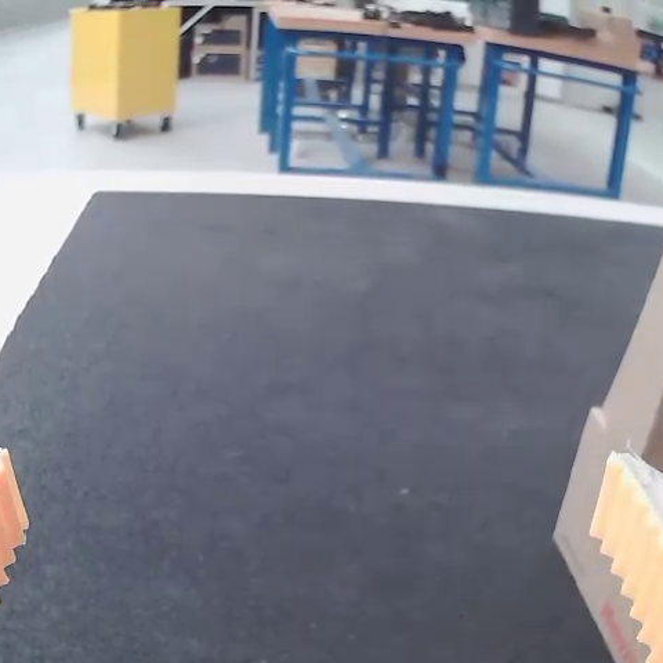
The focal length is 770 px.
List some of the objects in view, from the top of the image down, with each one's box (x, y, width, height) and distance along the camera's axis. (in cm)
1. yellow cabinet: [70, 7, 111, 130], 416.6 cm
2. cardboard box: [220, 14, 27, 19], 606.6 cm
3. cardboard box: [195, 23, 51, 24], 615.6 cm
4. blue workbench: [475, 29, 163, 169], 294.2 cm
5. cardboard box: [192, 47, 57, 30], 631.5 cm

